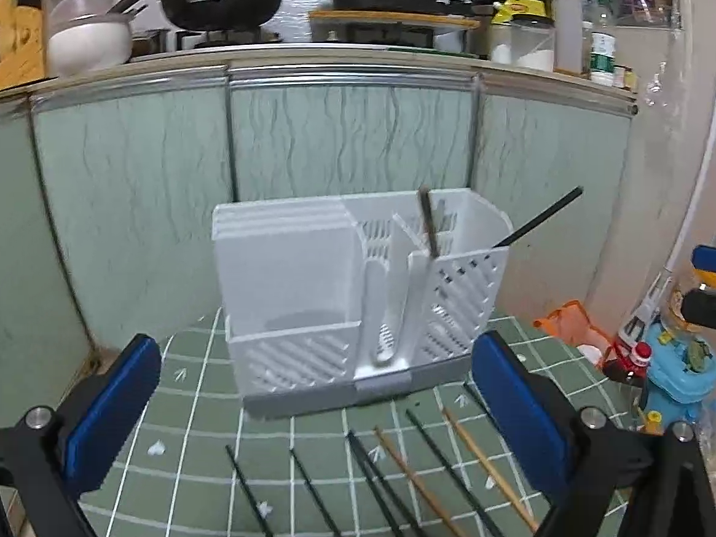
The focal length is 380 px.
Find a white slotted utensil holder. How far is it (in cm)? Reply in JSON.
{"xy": [356, 293], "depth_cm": 28.3}
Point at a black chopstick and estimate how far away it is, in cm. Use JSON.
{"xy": [538, 220], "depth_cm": 26.5}
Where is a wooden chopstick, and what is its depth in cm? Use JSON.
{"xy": [429, 220], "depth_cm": 23.9}
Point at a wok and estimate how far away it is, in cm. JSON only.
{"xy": [222, 2], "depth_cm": 70.2}
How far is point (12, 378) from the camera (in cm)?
53.9
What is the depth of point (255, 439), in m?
0.30
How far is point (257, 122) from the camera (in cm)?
64.0
